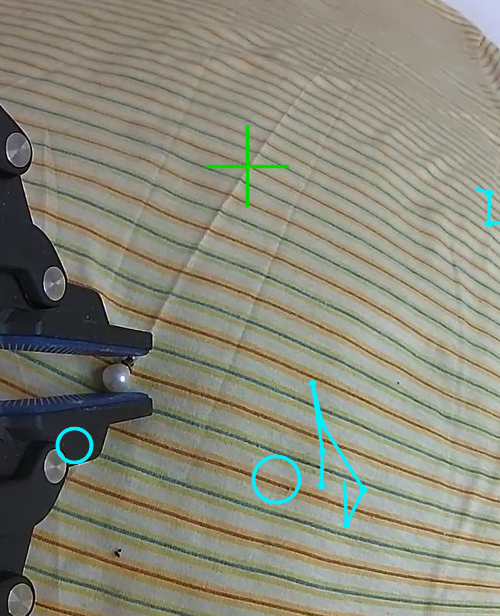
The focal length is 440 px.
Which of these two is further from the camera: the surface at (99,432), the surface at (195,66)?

The surface at (195,66)

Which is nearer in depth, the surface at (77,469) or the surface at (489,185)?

The surface at (77,469)

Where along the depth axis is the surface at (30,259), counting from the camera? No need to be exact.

7 cm

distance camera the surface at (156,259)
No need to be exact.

14 cm

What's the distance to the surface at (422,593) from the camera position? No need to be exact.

12 cm

